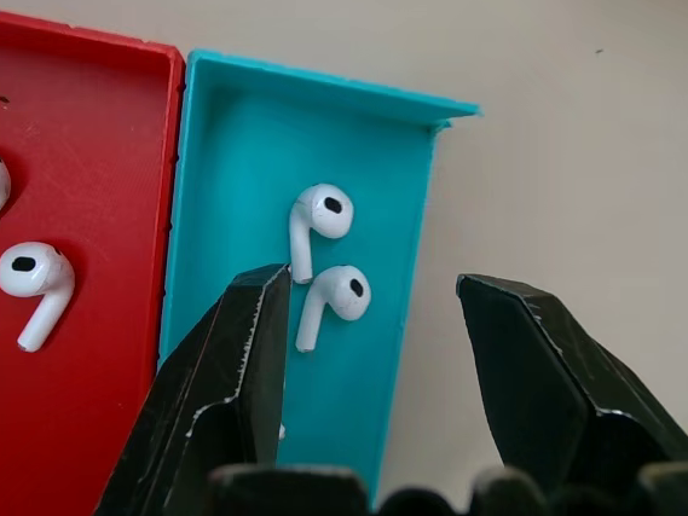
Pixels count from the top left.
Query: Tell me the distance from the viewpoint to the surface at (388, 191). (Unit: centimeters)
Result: Approx. 14.9cm
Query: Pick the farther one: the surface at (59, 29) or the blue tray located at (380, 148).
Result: The blue tray located at (380, 148)
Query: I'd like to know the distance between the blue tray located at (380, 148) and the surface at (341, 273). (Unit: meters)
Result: Approx. 0.040m
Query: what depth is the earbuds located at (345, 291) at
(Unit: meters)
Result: Approx. 0.142m
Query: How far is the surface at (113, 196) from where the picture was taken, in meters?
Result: Approx. 0.135m
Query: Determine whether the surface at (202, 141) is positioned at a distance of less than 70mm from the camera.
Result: No
